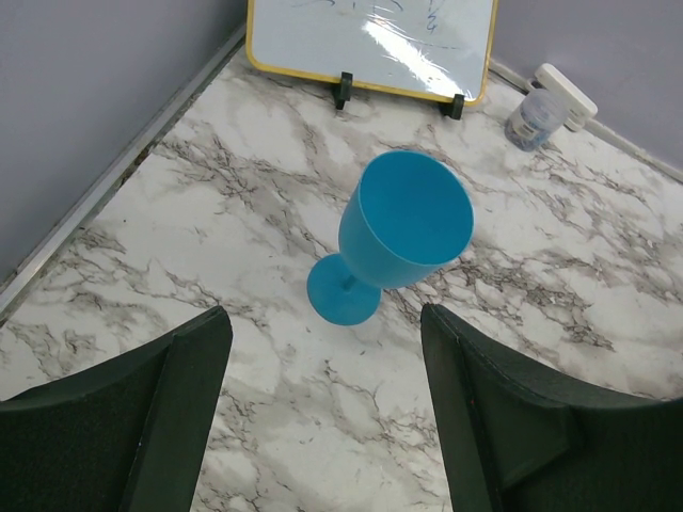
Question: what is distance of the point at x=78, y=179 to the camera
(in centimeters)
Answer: 39.0 cm.

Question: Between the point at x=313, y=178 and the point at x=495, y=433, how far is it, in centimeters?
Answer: 39.6 cm.

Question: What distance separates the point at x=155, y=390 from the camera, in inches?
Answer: 3.5 in.

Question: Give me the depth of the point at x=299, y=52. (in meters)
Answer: 0.461 m.

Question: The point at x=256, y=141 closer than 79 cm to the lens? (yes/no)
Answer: Yes.

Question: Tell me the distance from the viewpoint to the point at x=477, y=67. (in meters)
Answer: 0.519 m.

